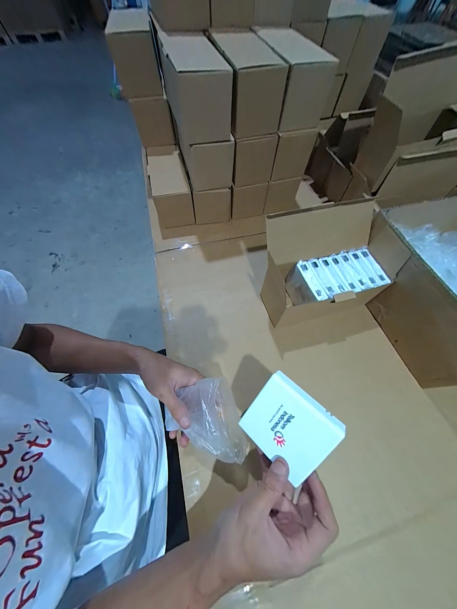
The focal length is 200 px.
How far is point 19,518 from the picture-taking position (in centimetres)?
18.2

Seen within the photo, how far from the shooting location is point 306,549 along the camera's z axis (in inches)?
7.49

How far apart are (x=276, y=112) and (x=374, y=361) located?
53.6 centimetres

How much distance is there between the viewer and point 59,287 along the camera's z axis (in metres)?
1.38

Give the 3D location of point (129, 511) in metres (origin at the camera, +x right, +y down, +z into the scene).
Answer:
(-0.150, 0.313, 0.304)

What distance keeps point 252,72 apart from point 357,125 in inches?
13.23

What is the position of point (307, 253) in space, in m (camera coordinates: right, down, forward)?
(0.148, -0.095, 0.376)

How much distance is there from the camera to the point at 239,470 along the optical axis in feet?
1.01

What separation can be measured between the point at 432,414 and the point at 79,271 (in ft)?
6.02

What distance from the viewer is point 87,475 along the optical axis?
27.9 centimetres

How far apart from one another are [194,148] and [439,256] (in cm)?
54.9

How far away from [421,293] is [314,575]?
1.410ft

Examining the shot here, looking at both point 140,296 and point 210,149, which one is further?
point 140,296

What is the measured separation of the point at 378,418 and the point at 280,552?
0.877ft

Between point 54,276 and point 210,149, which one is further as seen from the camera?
point 54,276

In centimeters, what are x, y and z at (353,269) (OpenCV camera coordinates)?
(23.6, -6.6, 38.2)

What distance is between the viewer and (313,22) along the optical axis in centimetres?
46.0

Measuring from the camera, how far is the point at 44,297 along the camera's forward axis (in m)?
1.31

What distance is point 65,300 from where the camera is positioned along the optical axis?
4.270 feet

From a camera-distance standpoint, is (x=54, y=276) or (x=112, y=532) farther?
(x=54, y=276)

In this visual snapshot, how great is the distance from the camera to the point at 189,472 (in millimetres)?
308

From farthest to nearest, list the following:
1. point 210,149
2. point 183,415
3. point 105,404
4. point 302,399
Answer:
point 210,149 → point 105,404 → point 183,415 → point 302,399

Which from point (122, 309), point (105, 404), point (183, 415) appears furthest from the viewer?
point (122, 309)
